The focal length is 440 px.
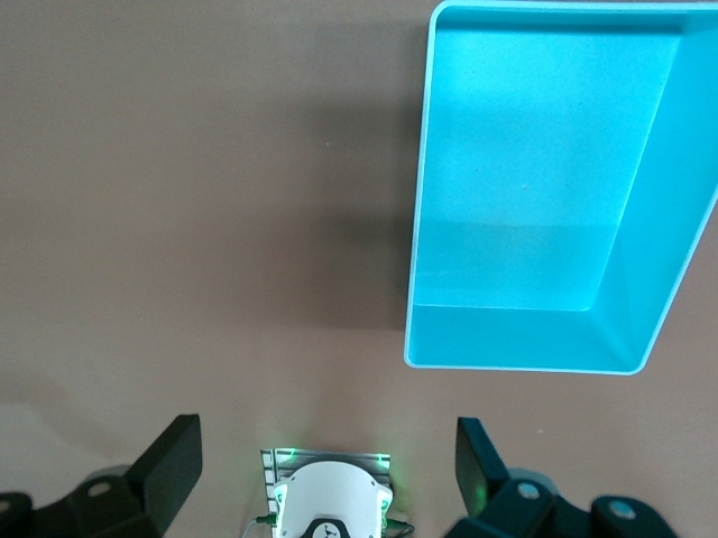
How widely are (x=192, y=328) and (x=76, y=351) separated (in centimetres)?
17.1

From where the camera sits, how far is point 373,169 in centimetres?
44.5

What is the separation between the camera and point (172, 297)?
528 millimetres

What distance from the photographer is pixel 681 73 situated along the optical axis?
0.379 metres

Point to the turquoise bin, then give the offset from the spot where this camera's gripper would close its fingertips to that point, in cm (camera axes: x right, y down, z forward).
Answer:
(527, 335), offset (19.5, 1.2, 31.6)

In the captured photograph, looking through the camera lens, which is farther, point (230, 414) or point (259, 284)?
point (230, 414)

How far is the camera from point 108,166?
0.453 meters

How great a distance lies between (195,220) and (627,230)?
0.463 metres

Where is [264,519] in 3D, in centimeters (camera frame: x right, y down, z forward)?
(-16.1, 41.1, 71.1)

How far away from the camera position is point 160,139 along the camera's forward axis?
438mm

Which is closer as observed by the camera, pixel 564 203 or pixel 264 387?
pixel 564 203

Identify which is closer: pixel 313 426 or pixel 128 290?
pixel 128 290

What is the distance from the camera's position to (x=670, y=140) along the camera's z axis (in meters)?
0.391

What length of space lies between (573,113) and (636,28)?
0.081 m

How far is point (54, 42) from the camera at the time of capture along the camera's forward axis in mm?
399

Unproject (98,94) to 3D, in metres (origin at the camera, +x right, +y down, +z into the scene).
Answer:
(-0.257, -0.172, 0.419)

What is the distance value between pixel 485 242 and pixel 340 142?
192 millimetres

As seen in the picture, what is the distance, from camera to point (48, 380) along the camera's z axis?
60.3 centimetres
